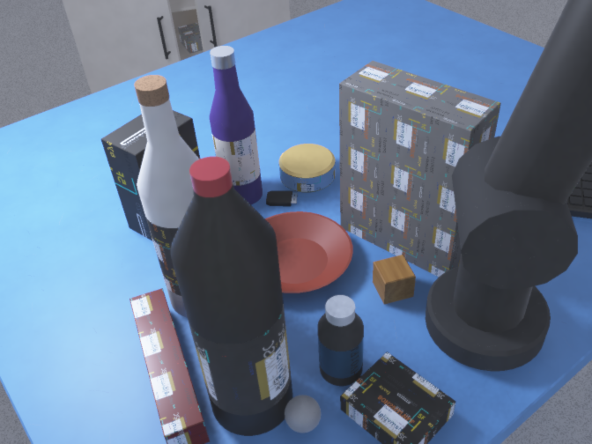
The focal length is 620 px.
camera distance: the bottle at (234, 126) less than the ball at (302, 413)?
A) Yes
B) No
B) No
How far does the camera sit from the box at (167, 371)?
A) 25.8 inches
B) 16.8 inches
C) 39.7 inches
A) 25.8 inches
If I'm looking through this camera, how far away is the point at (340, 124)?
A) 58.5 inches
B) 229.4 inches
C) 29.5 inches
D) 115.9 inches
C) 29.5 inches
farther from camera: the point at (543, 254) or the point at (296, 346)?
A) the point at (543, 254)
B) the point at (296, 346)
B) the point at (296, 346)
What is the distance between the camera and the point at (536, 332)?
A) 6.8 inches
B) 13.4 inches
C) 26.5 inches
C) 26.5 inches
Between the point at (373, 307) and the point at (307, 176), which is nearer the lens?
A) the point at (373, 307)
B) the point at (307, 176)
A) the point at (373, 307)
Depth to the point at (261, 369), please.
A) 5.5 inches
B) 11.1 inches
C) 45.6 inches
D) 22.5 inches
D) 22.5 inches
